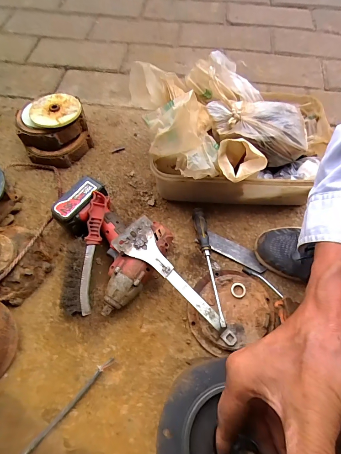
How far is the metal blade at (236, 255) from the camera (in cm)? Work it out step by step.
Edge pixels: (208, 239), (265, 268)
True size across the view ~ 12.8 cm
Apparent size = sqrt((265 - 208)**2 + (268 - 239)**2) = 64 px
Focal length ~ 270 px
Distance from the camera = focal length * true size / apparent size = 270 * 12.8 / 64 = 54.0 cm
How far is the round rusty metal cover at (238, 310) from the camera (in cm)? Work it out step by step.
Edge pixels: (187, 316), (278, 316)
True size across the view ~ 16.1 cm
Apparent size = 278 - 187 = 91 px
Distance from the camera = focal length * true size / apparent size = 270 * 16.1 / 91 = 47.8 cm
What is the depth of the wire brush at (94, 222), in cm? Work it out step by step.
Edge pixels: (95, 190), (73, 314)
True size across the view ~ 23.5 cm
Apparent size = sqrt((95 - 73)**2 + (314 - 190)**2) = 126 px
Distance from the camera = focal length * true size / apparent size = 270 * 23.5 / 126 = 50.4 cm
